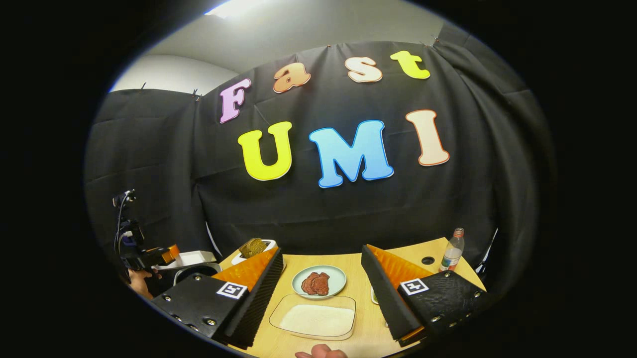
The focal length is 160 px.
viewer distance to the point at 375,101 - 25.2in
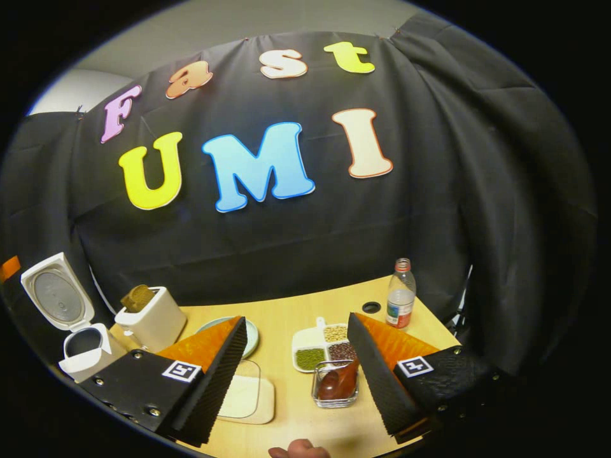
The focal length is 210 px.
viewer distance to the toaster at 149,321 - 14.5in
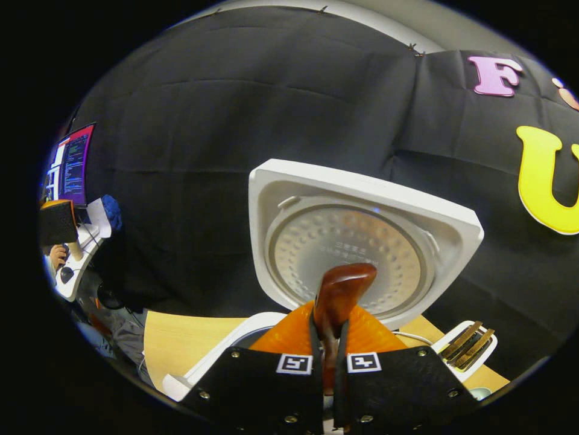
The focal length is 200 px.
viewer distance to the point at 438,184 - 18.0in
